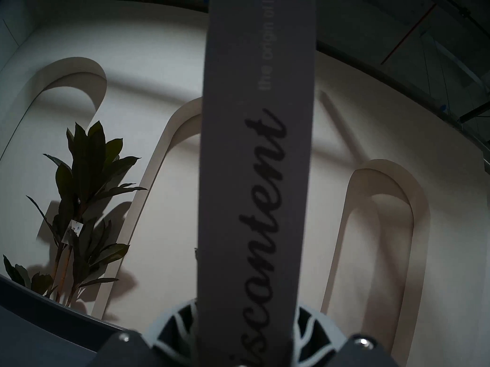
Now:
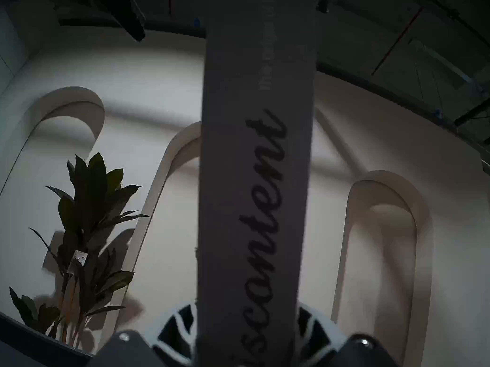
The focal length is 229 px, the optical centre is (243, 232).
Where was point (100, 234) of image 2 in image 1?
[96, 205]
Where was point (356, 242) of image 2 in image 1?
[353, 230]
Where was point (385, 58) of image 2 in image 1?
[396, 49]
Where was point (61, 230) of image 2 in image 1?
[58, 200]
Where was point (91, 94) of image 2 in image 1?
[94, 65]
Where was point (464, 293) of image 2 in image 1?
[456, 288]
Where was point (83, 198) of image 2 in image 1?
[81, 167]
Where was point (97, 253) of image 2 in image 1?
[93, 224]
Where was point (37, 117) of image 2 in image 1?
[39, 86]
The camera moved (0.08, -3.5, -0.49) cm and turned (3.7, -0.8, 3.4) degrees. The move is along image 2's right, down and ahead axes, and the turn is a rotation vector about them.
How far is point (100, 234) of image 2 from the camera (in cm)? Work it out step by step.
In image 1: (96, 205)
Lens distortion: too large to triangulate
Depth ≈ 129.8 cm
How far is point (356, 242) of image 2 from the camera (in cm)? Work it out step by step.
In image 1: (353, 230)
Lens distortion: small
With the camera's turn undone = (353, 230) rotated by (-3.7, 0.8, -3.4) degrees = (357, 238)
Disparity in y = 238 − 242 = -4 px, too small to triangulate
Depth ≈ 172.4 cm
